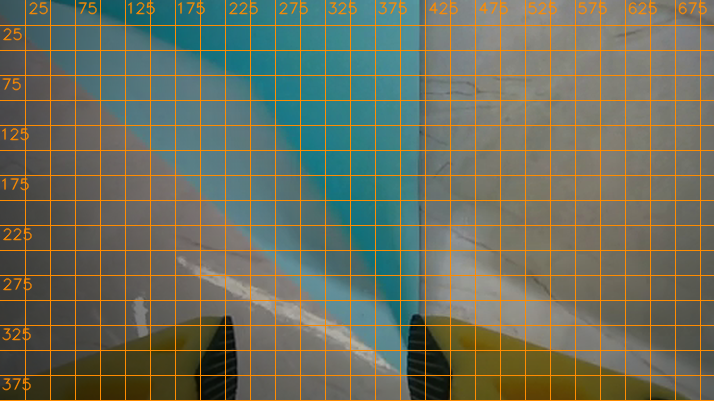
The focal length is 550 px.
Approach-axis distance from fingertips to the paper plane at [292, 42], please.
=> 1.6 inches
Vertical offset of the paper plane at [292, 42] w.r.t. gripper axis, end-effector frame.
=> 1.6 inches up
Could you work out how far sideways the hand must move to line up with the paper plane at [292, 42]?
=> 0.2 inches left
